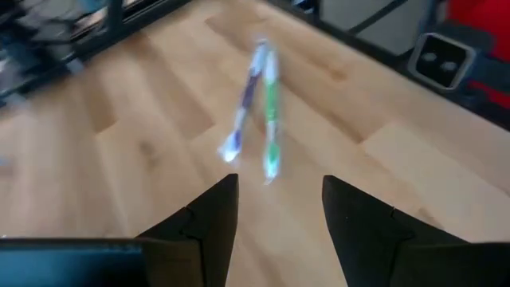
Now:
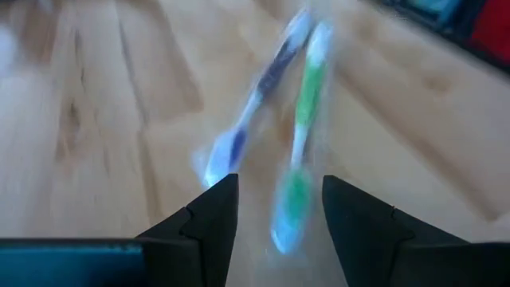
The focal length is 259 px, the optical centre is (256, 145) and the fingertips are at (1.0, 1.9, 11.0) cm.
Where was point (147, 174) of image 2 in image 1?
[198, 167]
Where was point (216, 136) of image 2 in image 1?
[226, 137]
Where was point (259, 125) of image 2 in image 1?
[246, 126]
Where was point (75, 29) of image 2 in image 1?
[122, 93]
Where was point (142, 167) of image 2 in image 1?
[194, 164]
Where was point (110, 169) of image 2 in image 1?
[179, 170]
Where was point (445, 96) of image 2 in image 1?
[346, 83]
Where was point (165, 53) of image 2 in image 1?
[180, 93]
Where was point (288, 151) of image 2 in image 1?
[265, 137]
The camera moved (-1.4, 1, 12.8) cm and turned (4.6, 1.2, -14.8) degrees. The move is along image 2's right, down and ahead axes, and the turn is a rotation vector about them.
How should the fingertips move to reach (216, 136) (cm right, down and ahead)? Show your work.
In image 1: (226, 137)
Lens distortion: small, but the parallax is too slight for a reliable depth
Depth ≈ 14.6 cm
Right of the camera = (x − centre x) × depth ÷ focal length = (216 − 256) × 14.6 ÷ 259 = -2.3 cm
Down from the camera = (y − centre y) × depth ÷ focal length = (136 − 145) × 14.6 ÷ 259 = -0.5 cm
Offset = (right, down, depth) − fingertips = (-2.3, -0.5, 14.6) − (1.0, 1.9, 11.0) = (-3.3, -2.4, 3.6) cm
Would the fingertips close on that exact spot? no
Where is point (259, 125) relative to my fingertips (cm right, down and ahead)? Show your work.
In image 1: (246, 126)
Lens distortion: small
Without the rotation = (246, 126) rotated by (-4.6, -1.2, 14.8) degrees = (243, 144)
Disparity in y = 144 − 125 = 19 px
Pixels from centre = 144 − 145 = -1 px
Depth = (focal length × move down − pixels from centre × move ahead) ÷ disparity = (259 × 1 − (-1) × 12.8) ÷ 19 = (259 − (-12.8)) ÷ 19 = 271.8 ÷ 19 = 14.3 cm
Right of the camera = (x − centre x) × depth ÷ focal length = (259 − 256) × 14.3 ÷ 259 = 0.2 cm
Down from the camera = (y − centre y) × depth ÷ focal length = (125 − 145) × 14.3 ÷ 259 = -1.1 cm
Offset = (right, down, depth) − fingertips = (0.2, -1.1, 14.3) − (1.0, 1.9, 11.0) = (-0.8, -3.0, 3.3) cm
Would the fingertips close on that exact spot? no
